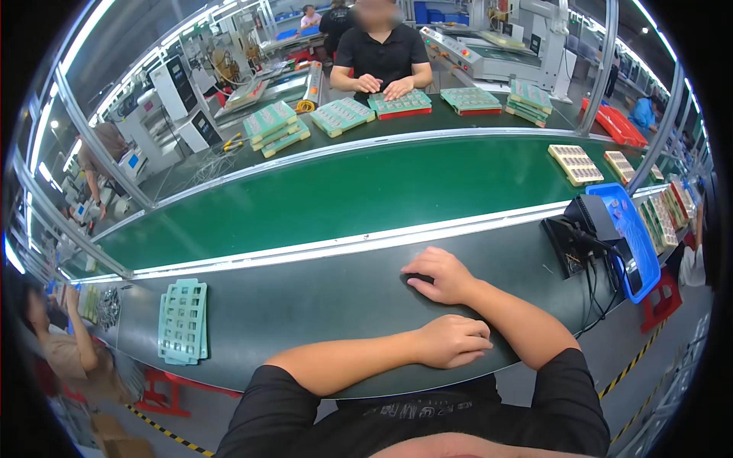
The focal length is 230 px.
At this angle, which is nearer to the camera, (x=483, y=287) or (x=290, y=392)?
(x=290, y=392)

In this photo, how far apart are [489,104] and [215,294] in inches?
41.44

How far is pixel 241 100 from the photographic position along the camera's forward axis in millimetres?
956

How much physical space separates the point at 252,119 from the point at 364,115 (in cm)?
41.2

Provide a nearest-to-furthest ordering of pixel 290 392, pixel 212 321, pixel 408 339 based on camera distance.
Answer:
pixel 290 392 → pixel 408 339 → pixel 212 321

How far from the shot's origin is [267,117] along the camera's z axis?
2.325ft

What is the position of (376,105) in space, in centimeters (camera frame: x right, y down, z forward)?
(5.4, -45.5, 75.2)

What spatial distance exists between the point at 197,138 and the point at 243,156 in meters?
0.35

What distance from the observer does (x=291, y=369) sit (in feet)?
0.99

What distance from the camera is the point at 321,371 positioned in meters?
0.30

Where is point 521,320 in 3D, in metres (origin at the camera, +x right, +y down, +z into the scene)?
(0.264, 0.146, 0.298)

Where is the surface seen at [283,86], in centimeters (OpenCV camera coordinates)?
(-128.5, -239.9, 316.3)

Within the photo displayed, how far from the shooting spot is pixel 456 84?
3.377ft

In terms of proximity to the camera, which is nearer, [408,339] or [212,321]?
[408,339]

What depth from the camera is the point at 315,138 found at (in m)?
0.77

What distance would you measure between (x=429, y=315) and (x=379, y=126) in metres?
0.62

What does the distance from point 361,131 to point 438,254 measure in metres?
0.54

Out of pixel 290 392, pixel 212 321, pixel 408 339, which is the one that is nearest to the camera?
pixel 290 392

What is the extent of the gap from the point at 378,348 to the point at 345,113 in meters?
0.73

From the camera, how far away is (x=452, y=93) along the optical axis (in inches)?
29.17

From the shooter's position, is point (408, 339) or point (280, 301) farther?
point (280, 301)

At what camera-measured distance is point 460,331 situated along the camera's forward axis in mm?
306

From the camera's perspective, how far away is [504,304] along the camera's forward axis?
324mm
